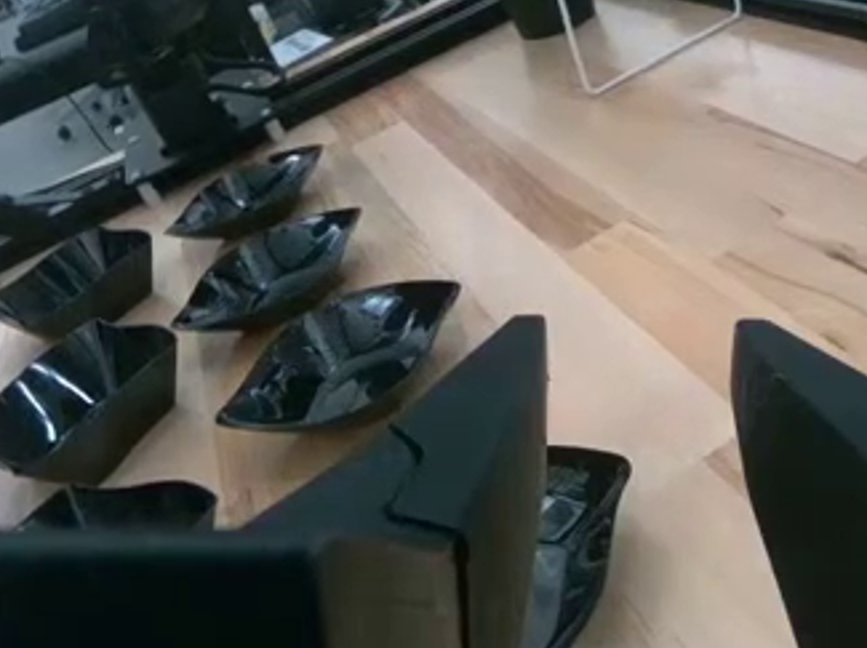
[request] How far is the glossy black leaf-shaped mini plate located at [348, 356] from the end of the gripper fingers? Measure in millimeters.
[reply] 275 mm
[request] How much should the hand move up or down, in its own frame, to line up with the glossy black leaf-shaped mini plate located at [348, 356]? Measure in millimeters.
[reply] 131 mm down
